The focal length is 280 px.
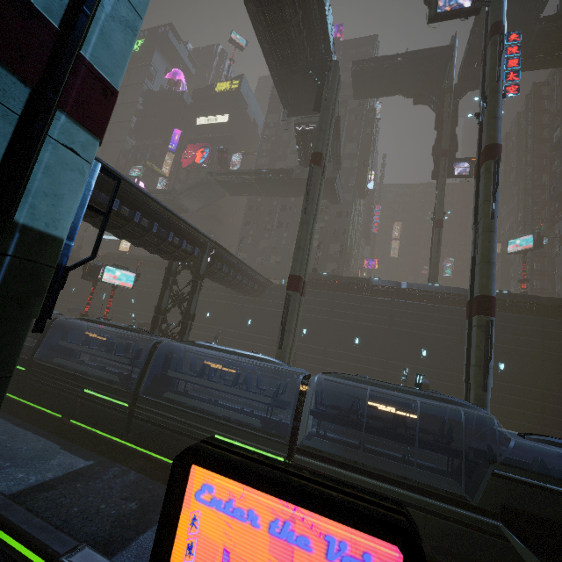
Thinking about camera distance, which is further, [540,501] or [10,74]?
[540,501]

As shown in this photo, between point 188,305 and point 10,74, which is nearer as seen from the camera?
point 10,74

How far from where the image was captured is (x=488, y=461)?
11.0 meters

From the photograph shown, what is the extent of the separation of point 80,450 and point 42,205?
1486 cm

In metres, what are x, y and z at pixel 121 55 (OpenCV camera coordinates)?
(-3.13, -4.43, 5.52)

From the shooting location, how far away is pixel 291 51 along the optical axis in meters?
22.2

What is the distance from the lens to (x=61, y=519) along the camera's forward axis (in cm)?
945

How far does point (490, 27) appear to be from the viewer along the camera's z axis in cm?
1836

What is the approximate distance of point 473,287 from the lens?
15609 mm

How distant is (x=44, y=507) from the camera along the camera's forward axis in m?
9.80

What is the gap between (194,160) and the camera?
54.0m

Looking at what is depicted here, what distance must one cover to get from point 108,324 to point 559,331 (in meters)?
34.5

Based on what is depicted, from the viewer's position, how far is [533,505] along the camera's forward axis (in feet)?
28.5

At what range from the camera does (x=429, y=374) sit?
2564 cm

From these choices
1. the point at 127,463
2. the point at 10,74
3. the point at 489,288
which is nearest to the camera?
the point at 10,74

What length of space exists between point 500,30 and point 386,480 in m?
26.3

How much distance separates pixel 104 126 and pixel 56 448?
1591 cm

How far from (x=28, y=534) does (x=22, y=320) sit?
7.69 meters

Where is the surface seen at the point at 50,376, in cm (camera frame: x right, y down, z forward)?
(-1325, 548, 1616)

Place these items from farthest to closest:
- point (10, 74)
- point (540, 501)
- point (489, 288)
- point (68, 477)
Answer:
point (489, 288) > point (68, 477) > point (540, 501) > point (10, 74)

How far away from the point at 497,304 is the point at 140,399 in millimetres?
29794

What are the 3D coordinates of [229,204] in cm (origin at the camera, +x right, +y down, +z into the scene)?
(-1065, -1593, 5825)

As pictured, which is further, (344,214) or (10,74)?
(344,214)
